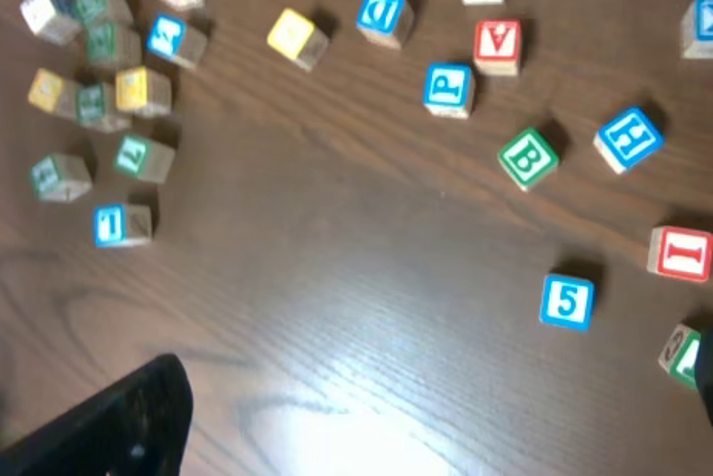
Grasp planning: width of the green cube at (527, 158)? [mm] About 31 millimeters
